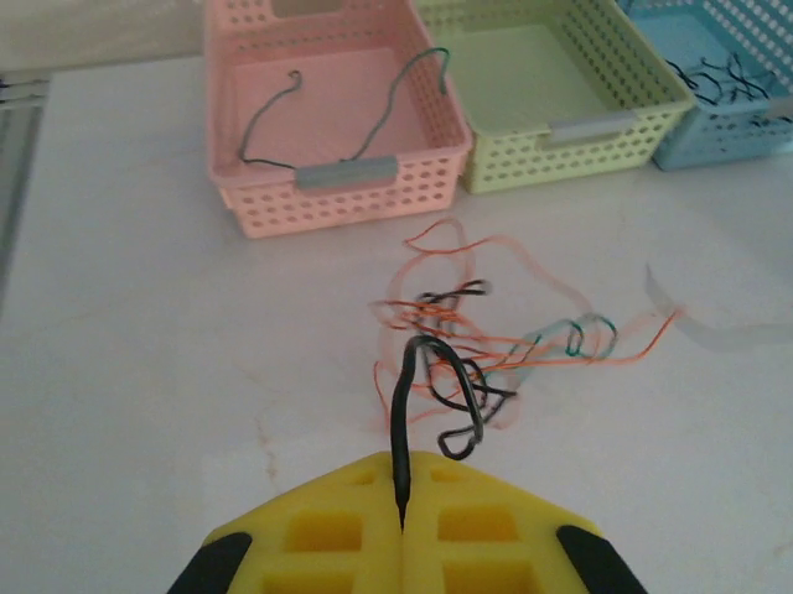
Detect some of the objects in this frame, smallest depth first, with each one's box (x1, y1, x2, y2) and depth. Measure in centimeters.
green wire: [508, 313, 618, 385], 39.0 cm
light green plastic basket: [416, 0, 695, 193], 55.2 cm
pink plastic basket: [206, 0, 471, 238], 57.5 cm
blue plastic basket: [618, 0, 793, 170], 59.5 cm

